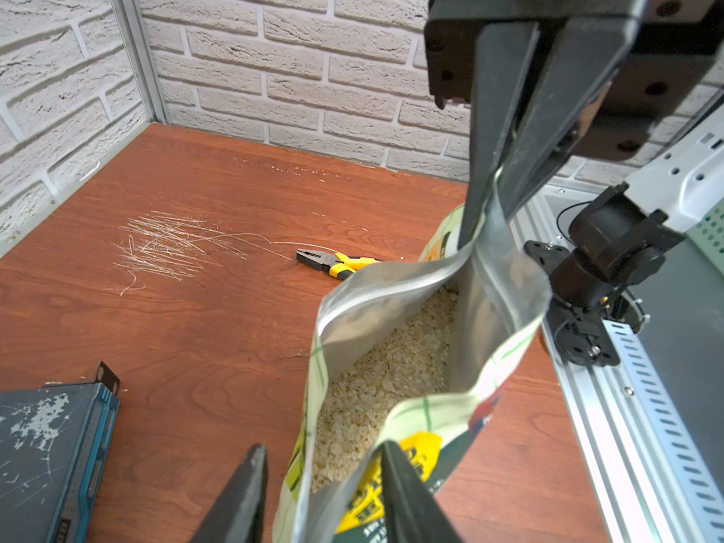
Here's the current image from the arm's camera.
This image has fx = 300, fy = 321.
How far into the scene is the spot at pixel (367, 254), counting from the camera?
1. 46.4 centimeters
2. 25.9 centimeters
1
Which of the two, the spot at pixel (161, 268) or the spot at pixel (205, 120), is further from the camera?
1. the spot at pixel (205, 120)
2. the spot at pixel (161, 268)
1
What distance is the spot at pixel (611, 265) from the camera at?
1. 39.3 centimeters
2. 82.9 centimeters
1
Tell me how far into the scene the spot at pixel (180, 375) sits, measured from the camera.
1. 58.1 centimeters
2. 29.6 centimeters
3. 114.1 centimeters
2
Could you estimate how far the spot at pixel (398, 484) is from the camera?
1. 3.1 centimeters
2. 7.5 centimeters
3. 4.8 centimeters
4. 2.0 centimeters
2
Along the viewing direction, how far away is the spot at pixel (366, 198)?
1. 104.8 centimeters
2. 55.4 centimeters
2
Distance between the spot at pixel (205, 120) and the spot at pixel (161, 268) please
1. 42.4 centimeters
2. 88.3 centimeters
1
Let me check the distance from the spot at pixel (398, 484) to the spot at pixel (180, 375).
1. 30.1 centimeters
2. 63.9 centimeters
1
